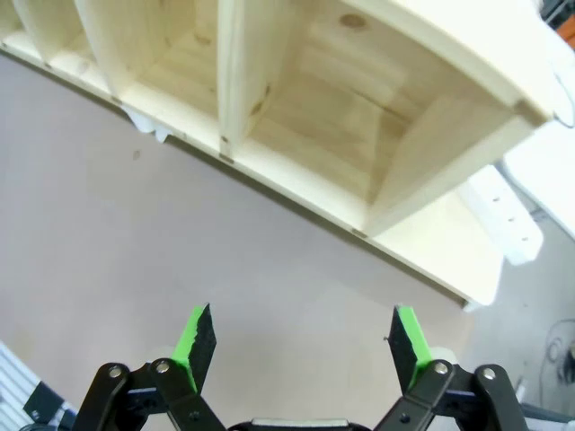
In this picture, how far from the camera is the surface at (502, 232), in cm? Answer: 42.6 cm
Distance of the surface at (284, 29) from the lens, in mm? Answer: 283 mm
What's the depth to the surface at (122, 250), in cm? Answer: 39.9 cm
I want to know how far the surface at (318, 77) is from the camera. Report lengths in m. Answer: 0.443 m
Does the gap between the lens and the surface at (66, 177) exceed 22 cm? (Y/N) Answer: Y
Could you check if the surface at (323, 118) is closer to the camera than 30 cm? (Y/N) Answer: N
